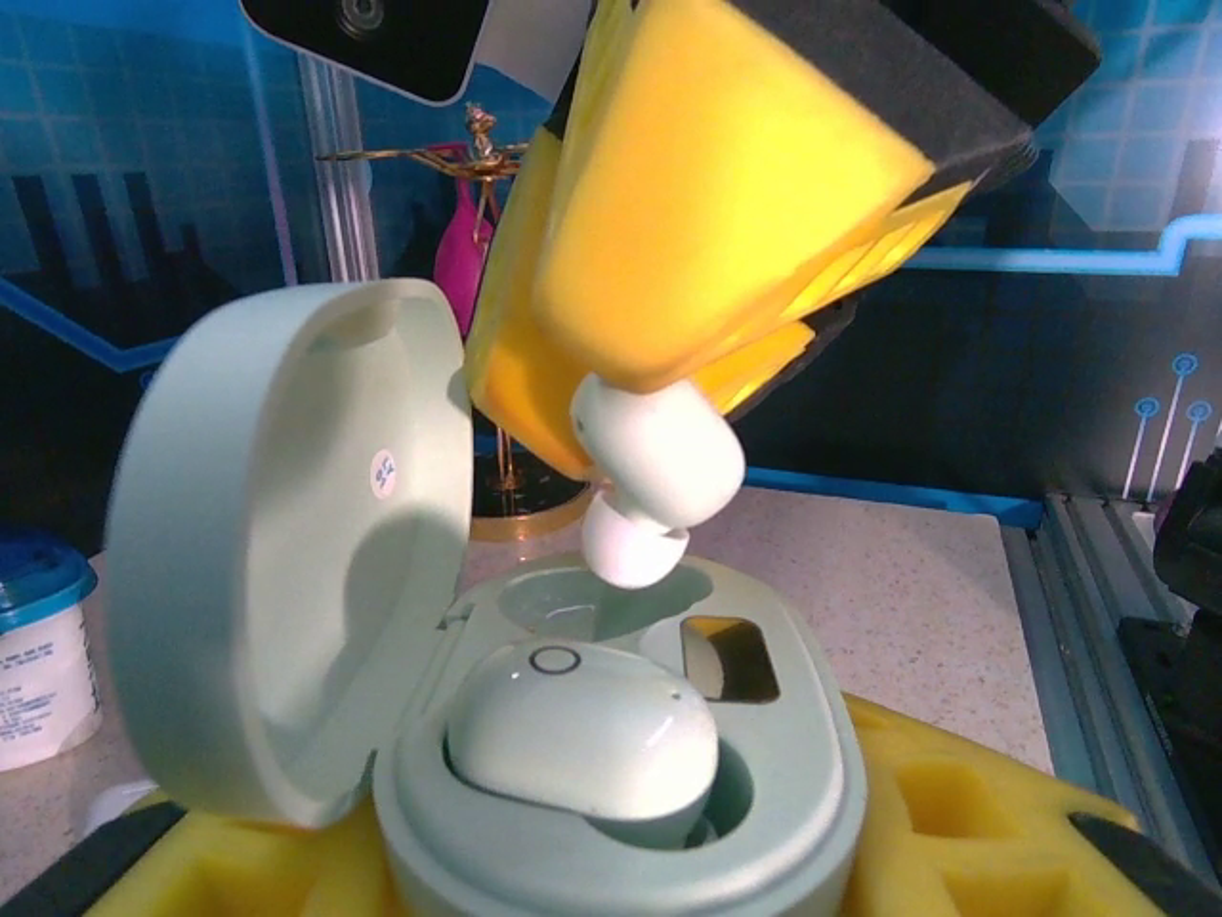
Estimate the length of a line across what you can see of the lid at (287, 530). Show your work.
Actual size ≈ 3.6 cm
Endpoints: (271, 818), (302, 288)
Size in the image = √((302 - 271)² + (818 - 288)²) = 531 px
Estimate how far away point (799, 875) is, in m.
0.048
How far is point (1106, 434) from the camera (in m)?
0.636
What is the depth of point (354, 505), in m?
0.071
